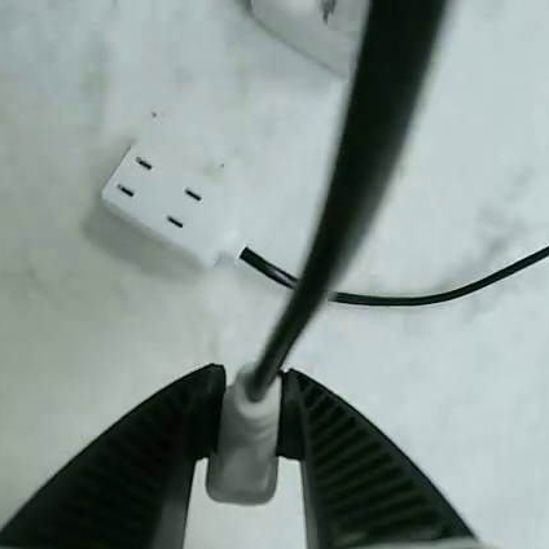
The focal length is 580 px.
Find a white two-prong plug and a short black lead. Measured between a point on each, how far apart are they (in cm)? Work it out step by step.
White two-prong plug: at (241, 459), depth ≈ 12.5 cm
Short black lead: at (420, 301), depth ≈ 22.1 cm
Gap in the image plane ≈ 7.1 cm
Depth gap = 22.1 - 12.5 = 9.6 cm
Straight-line distance = √(gap in the image plane² + depth gap²) = √(7.1² + 9.6²) = 11.9 cm
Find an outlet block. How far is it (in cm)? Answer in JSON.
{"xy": [168, 200], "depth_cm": 22.9}
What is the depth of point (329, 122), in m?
0.231
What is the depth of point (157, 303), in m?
0.224
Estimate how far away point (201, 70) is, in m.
0.235
